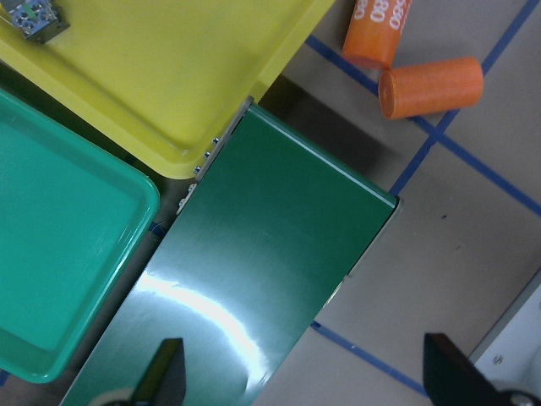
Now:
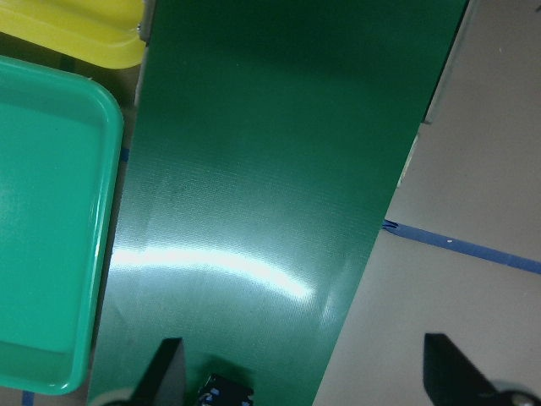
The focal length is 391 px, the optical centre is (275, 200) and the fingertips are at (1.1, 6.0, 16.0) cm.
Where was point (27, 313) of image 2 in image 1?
[31, 314]
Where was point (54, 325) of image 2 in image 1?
[49, 328]
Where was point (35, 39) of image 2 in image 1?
[119, 145]
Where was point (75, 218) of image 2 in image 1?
[97, 255]
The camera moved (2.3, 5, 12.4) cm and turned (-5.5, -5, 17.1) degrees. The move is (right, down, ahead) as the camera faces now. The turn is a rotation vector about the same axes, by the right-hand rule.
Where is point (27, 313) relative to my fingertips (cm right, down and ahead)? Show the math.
Same point in image 1: (31, 314)
Lens distortion: small
With the camera's turn undone = (31, 314) rotated by (5.5, 5, -17.1) degrees = (117, 327)
Shift in x = 117 - 27 = 90 px
Pixels from centre = 117 - 275 = -158 px
Depth = (focal length × move right - pixels from centre × move ahead) / shift = (391 × 2.3 - (-158) × 12.4) / 90 = (899.3 - (-1959.2)) / 90 = 2858.5 / 90 = 31.8 cm
Right of the camera = (x - centre x) × depth / focal length = (27 - 275) × 31.8 / 391 = -20.2 cm
Down from the camera = (y - centre y) × depth / focal length = (313 - 200) × 31.8 / 391 = 9.2 cm
Offset = (right, down, depth) - fingertips = (-20.2, 9.2, 31.8) - (1.1, 6.0, 16.0) = (-21.3, 3.2, 15.8) cm
Would the fingertips close on that exact spot? no
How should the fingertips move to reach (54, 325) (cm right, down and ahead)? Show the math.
Same point in image 1: (49, 328)
Lens distortion: small
With the camera's turn undone = (49, 328) rotated by (5.5, 5, -17.1) degrees = (136, 335)
Shift in x = 136 - 54 = 82 px
Pixels from centre = 136 - 275 = -139 px
Depth = (focal length × move right - pixels from centre × move ahead) / shift = (391 × 2.3 - (-139) × 12.4) / 82 = (899.3 - (-1723.6)) / 82 = 2622.9 / 82 = 32.0 cm
Right of the camera = (x - centre x) × depth / focal length = (54 - 275) × 32.0 / 391 = -18.1 cm
Down from the camera = (y - centre y) × depth / focal length = (325 - 200) × 32.0 / 391 = 10.2 cm
Offset = (right, down, depth) - fingertips = (-18.1, 10.2, 32.0) - (1.1, 6.0, 16.0) = (-19.2, 4.2, 16.0) cm
Would the fingertips close on that exact spot? no
